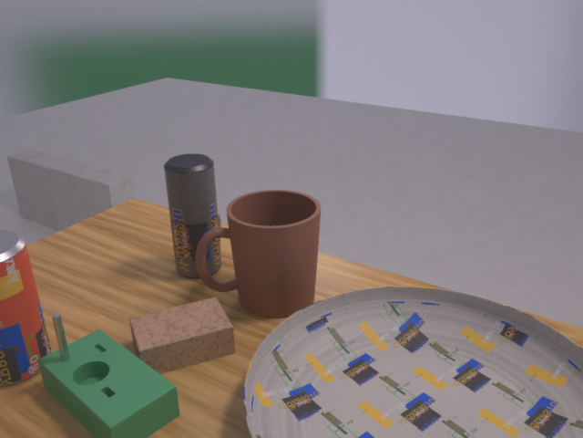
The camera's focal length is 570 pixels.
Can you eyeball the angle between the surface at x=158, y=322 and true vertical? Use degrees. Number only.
90
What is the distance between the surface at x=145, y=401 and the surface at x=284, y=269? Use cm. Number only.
18
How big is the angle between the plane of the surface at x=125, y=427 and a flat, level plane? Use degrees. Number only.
90
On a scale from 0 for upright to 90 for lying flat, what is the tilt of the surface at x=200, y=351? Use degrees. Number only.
0
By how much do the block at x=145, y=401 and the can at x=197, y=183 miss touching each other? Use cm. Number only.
14
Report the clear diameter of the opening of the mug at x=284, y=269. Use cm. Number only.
9
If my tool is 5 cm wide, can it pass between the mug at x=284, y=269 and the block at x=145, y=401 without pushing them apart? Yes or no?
Yes.
